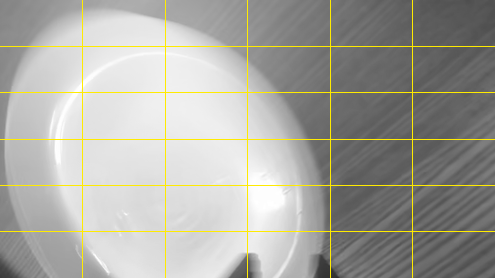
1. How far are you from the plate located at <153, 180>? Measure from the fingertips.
0.114 metres
